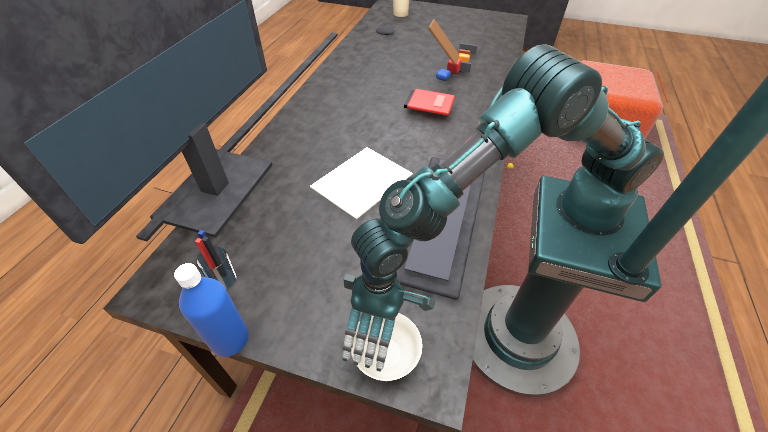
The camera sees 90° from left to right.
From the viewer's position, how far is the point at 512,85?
0.58 m

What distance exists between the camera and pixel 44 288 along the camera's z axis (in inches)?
69.95

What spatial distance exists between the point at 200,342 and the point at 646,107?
2.58m

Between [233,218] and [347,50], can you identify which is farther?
[347,50]

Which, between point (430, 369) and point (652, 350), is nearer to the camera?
point (430, 369)

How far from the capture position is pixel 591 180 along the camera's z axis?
959 millimetres

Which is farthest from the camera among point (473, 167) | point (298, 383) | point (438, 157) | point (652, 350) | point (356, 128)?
point (652, 350)

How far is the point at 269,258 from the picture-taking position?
100.7cm

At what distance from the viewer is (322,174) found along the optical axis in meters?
1.23

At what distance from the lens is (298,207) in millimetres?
1130

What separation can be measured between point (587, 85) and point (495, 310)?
47.34 inches

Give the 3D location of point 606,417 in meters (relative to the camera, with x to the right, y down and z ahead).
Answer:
(0.827, 0.749, 1.429)

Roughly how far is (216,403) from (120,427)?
0.33 meters

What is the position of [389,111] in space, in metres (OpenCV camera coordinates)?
(0.021, -0.400, 1.472)

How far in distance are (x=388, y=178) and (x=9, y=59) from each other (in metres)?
0.86

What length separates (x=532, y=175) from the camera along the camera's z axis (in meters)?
2.32

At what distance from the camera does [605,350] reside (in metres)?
1.60

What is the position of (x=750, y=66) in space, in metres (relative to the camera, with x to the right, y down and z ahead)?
(3.171, -1.293, 3.327)

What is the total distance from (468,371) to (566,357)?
0.95 metres

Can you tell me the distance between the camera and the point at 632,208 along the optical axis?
1.06 metres

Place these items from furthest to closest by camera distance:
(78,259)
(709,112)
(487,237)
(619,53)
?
(619,53) → (709,112) → (78,259) → (487,237)

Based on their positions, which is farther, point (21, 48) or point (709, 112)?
point (709, 112)

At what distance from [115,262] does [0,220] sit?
758 mm
